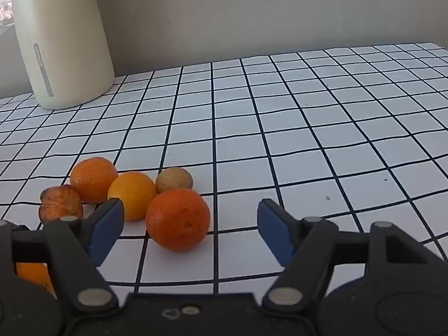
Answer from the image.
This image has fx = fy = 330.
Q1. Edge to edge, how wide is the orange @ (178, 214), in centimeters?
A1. 3.9 cm

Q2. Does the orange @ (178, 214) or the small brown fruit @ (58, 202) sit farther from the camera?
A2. The small brown fruit is further.

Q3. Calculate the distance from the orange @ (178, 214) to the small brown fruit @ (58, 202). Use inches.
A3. 3.7 in

